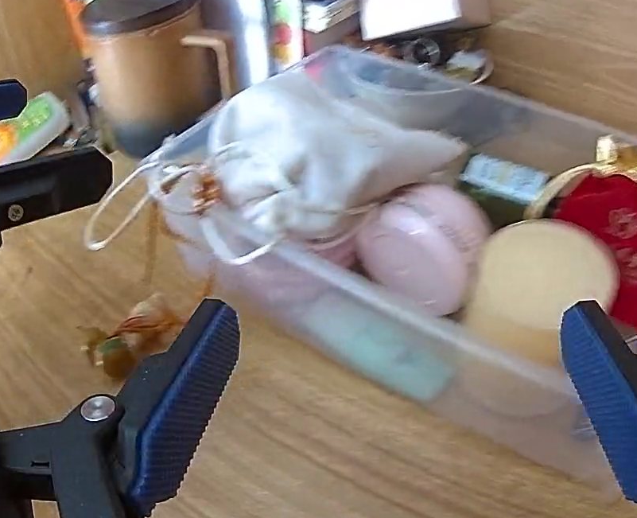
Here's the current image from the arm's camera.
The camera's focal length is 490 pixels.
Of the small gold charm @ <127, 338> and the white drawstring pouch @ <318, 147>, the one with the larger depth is the small gold charm.
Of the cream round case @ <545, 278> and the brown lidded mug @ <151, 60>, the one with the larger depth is the brown lidded mug.
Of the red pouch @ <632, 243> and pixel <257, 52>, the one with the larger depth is pixel <257, 52>.
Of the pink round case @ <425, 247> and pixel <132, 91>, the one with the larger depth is pixel <132, 91>.
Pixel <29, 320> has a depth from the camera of 25.8 cm.
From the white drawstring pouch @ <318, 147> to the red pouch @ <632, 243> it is 14.8 cm.
